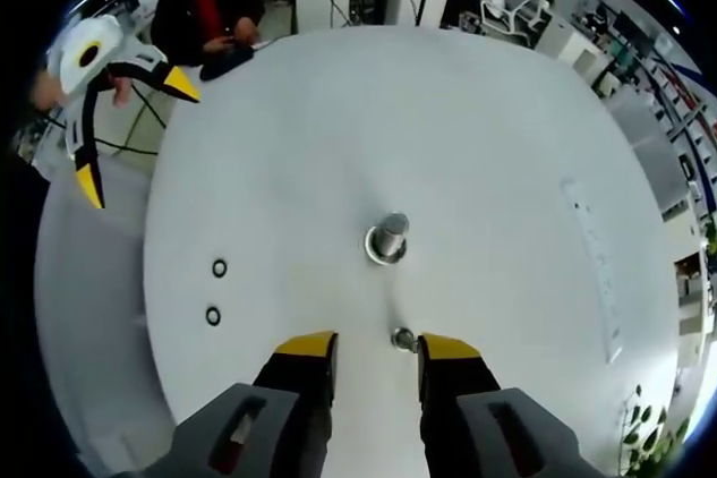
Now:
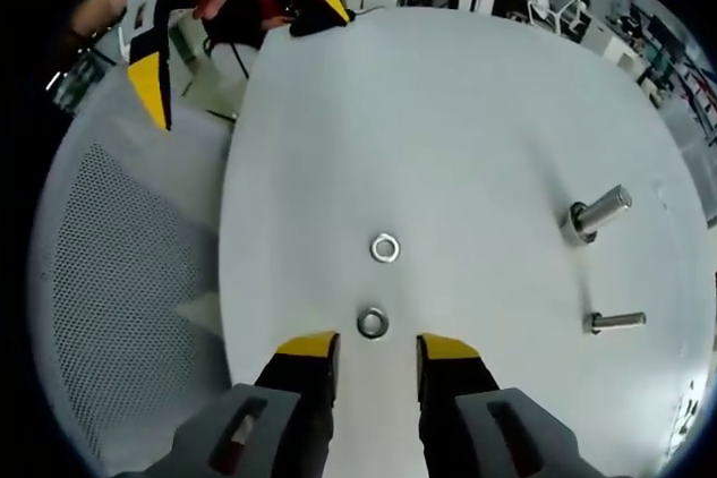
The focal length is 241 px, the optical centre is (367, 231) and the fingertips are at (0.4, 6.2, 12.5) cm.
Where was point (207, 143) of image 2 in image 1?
[130, 189]
